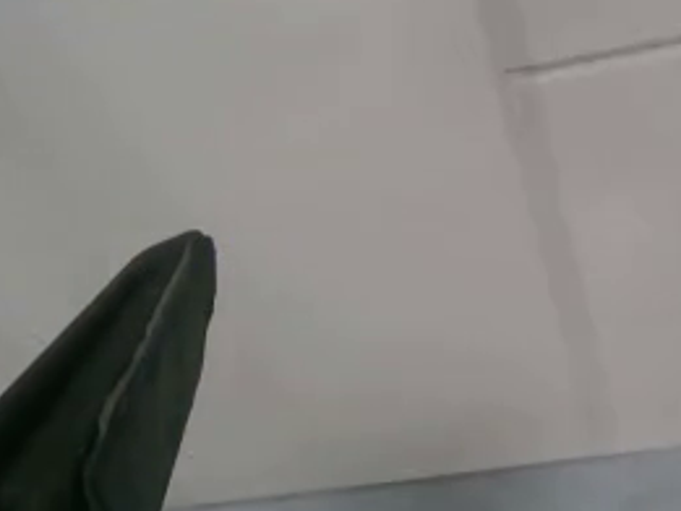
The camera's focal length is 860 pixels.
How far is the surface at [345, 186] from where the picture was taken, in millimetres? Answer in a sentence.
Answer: The surface at [345, 186] has a depth from the camera of 476 millimetres.
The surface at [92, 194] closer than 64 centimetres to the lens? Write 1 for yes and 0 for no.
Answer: 1
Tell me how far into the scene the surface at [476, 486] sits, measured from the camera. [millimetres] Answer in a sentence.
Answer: The surface at [476, 486] has a depth from the camera of 729 millimetres.
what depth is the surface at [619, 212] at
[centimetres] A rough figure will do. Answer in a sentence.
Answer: The camera is separated from the surface at [619, 212] by 47 centimetres.
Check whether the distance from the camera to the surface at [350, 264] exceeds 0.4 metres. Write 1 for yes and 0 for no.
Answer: 1
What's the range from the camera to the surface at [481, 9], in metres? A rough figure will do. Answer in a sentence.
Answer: From the lens, the surface at [481, 9] is about 0.39 metres away.
